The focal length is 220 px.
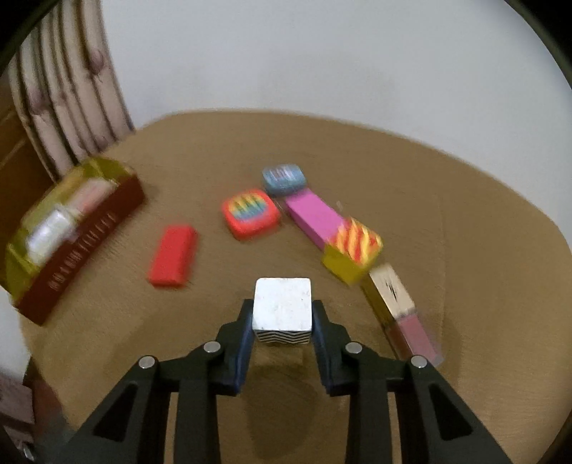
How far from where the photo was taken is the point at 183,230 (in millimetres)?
192

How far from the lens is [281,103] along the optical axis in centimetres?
46.4

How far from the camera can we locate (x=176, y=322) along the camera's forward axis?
0.150 m

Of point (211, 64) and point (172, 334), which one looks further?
point (211, 64)

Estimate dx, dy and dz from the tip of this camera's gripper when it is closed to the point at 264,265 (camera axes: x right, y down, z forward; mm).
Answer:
(-19, -20, 55)

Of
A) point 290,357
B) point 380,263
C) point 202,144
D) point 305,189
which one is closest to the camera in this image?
point 290,357

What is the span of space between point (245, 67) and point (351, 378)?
0.600 m

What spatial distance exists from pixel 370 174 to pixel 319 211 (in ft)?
0.385

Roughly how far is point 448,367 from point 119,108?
3.769ft

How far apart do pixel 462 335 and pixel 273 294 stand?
0.155 meters

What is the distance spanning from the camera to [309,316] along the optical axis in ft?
0.365

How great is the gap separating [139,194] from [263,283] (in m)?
0.228

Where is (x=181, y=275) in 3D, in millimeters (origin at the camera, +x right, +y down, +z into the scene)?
(-87, 24, 169)

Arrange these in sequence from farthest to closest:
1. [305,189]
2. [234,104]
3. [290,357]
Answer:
1. [234,104]
2. [305,189]
3. [290,357]

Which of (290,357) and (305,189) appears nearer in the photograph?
(290,357)

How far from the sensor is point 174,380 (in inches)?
2.44

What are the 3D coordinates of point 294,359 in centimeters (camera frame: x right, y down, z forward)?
(0.6, 7.5, 13.4)

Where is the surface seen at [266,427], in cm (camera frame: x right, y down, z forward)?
(-1.2, 11.4, 10.5)

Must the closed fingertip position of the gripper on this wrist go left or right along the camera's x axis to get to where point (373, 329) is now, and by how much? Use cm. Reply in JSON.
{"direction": "right", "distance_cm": 6.3}

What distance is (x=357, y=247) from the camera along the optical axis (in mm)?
150

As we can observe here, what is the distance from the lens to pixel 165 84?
491 mm

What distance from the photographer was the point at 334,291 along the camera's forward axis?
16.6 cm

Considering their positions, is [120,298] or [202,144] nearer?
[120,298]

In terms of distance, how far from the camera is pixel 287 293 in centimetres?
11.9

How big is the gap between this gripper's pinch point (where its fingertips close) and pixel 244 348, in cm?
4.8

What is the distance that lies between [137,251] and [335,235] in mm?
198

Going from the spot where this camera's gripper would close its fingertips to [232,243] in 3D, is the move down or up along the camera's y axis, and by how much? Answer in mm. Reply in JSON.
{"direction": "up", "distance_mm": 39}
